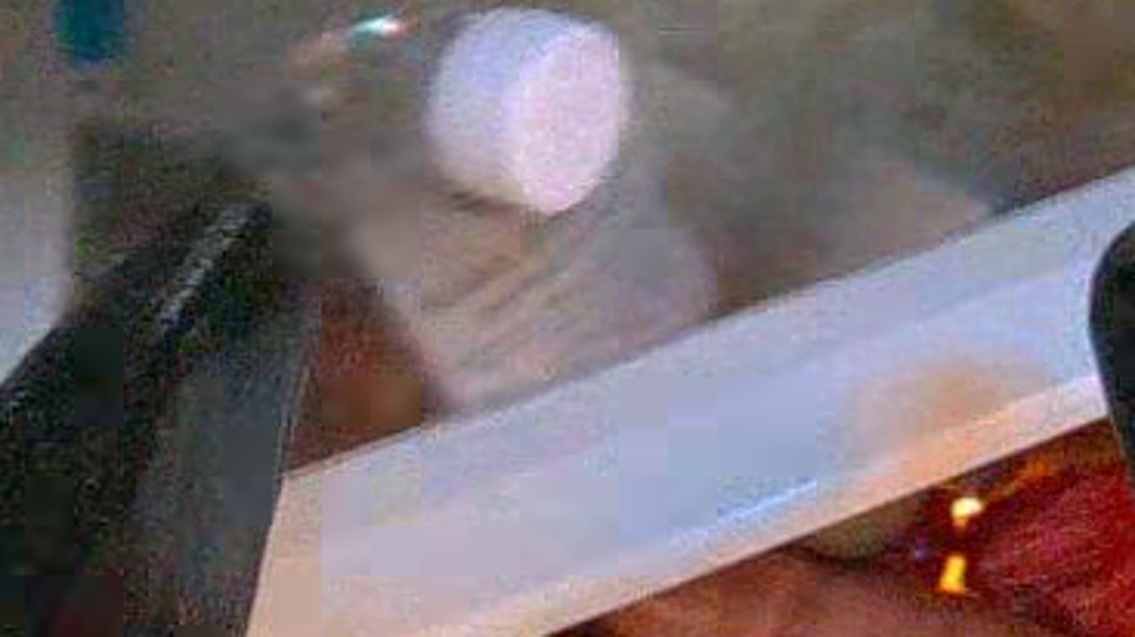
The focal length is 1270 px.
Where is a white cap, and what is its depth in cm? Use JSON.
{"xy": [533, 88], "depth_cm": 17.5}
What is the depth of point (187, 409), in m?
0.07
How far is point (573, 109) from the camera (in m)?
0.18
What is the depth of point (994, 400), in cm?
15.7
